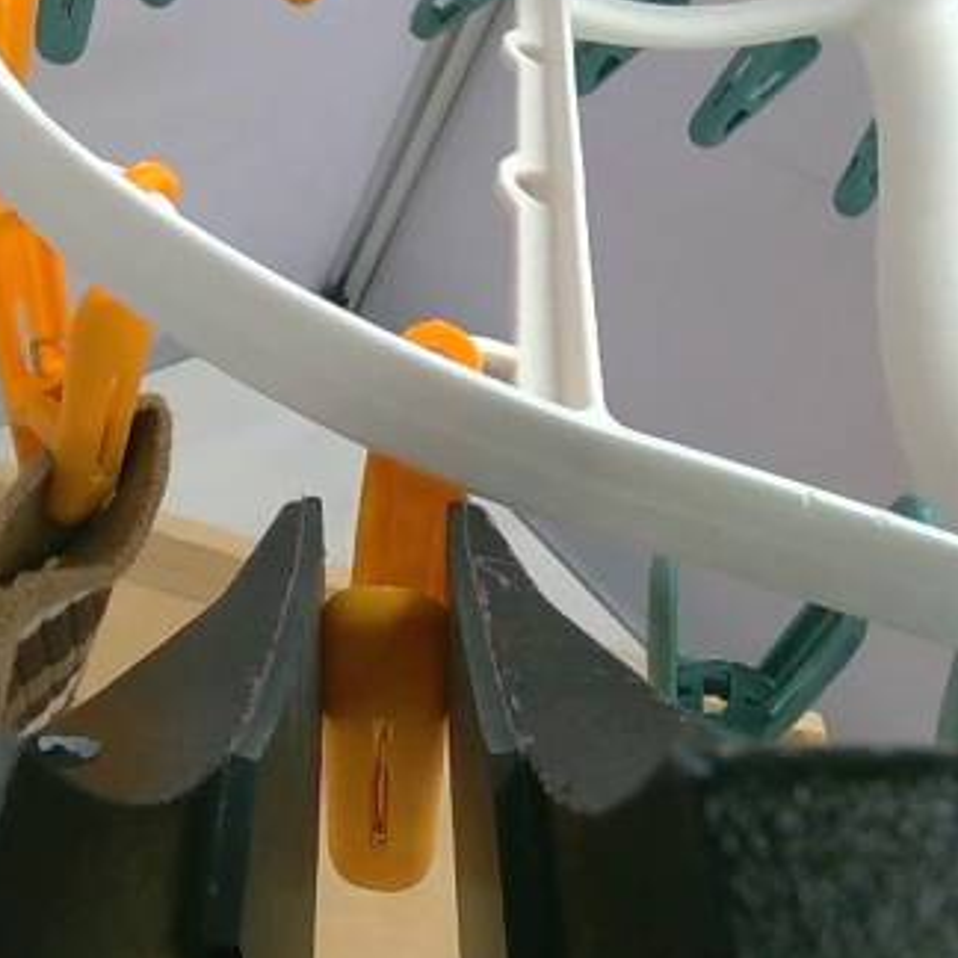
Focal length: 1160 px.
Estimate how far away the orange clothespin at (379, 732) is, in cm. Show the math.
Actual size ≈ 5.3 cm
Edges: (369, 888), (398, 463)
Size in the image = √((398 − 369)² + (888 − 463)²) = 426 px
Distance from the camera = focal length × actual size ÷ size in the image = 1160 × 5.3 ÷ 426 = 14.4 cm
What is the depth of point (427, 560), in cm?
14.5
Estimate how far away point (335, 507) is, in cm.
76.4
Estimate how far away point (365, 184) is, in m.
0.89
